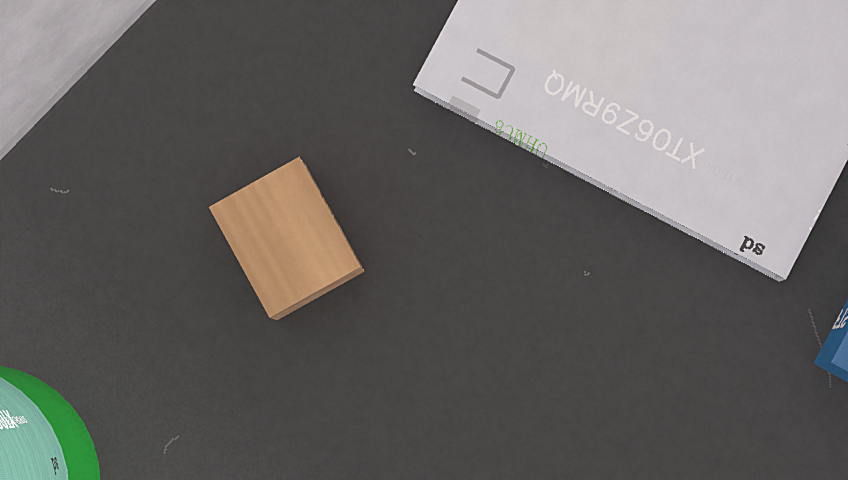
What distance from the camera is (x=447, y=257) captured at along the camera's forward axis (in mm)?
504

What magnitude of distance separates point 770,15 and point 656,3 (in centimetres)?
3.5

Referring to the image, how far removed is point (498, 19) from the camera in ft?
1.636

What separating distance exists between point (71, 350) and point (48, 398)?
0.078ft

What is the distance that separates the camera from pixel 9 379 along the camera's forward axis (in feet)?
1.543

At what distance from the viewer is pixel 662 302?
0.501 m

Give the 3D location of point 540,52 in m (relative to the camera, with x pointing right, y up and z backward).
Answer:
(0.036, 0.058, -0.498)

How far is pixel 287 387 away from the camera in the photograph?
502 millimetres

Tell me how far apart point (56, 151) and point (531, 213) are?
15.1cm

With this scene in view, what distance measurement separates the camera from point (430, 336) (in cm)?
50.2

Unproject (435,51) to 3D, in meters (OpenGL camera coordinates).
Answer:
(0.004, 0.058, -0.498)

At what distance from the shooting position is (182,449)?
501mm

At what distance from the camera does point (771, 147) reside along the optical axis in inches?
19.41

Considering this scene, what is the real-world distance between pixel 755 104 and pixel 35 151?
225 millimetres

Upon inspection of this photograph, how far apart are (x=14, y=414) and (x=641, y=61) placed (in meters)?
0.213

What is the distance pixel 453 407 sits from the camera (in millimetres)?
500

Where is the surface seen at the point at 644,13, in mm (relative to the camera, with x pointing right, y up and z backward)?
(68, 70, -498)
